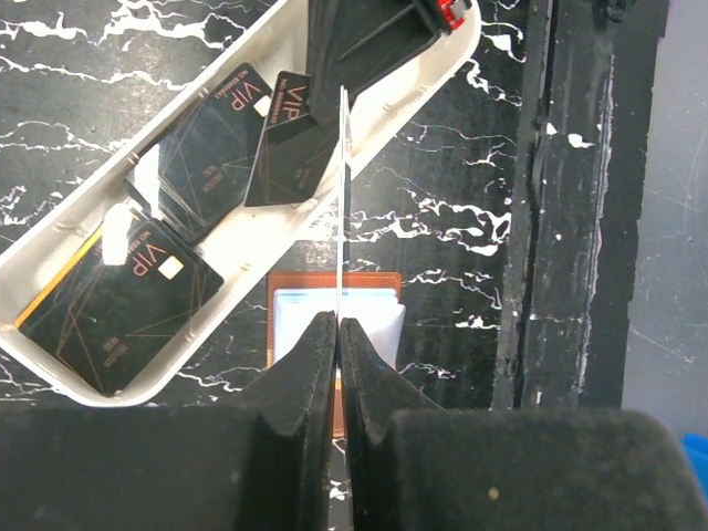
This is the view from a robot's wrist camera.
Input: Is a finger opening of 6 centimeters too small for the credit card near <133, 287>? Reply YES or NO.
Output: YES
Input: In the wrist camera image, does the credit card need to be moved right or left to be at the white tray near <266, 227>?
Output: right
